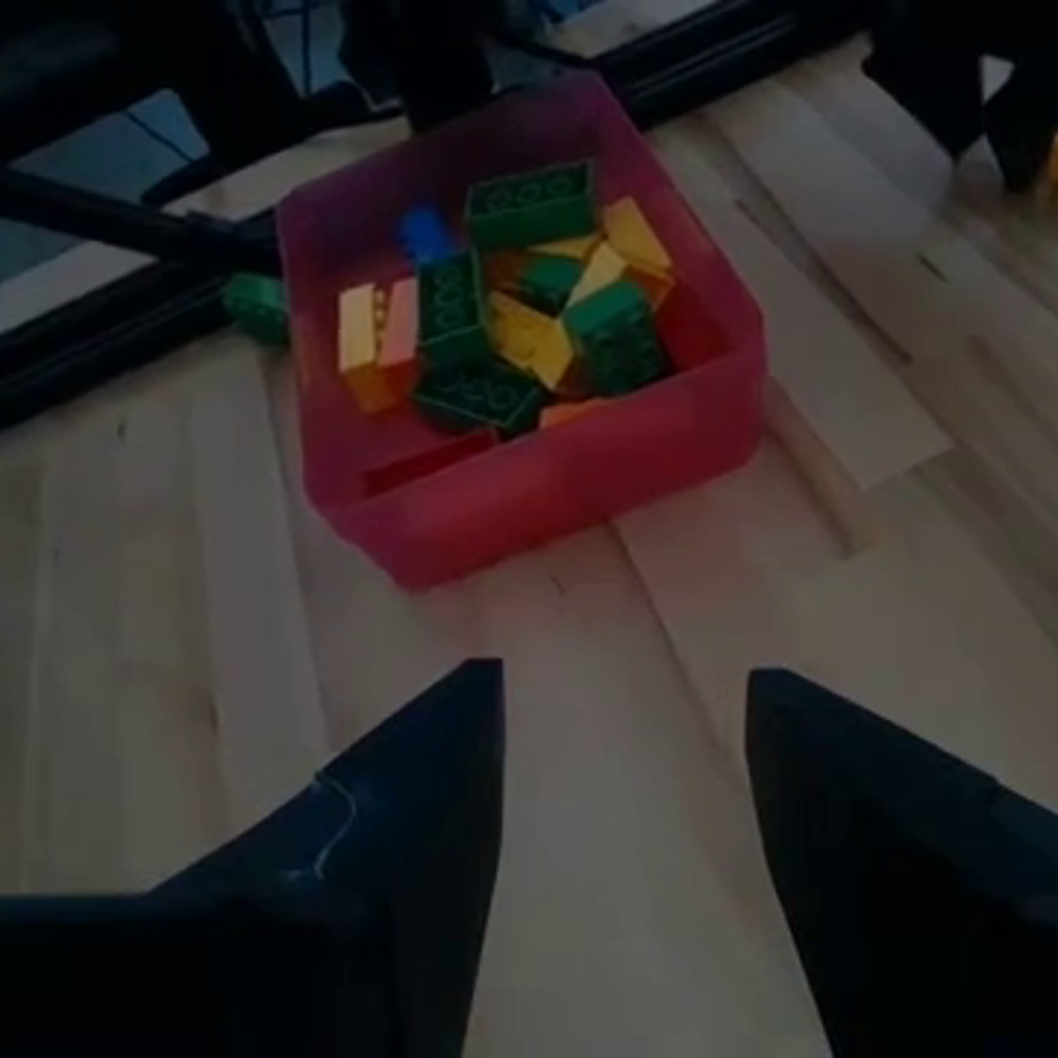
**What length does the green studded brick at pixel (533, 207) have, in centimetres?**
6.5 centimetres

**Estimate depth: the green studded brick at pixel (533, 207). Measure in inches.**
18.3 inches

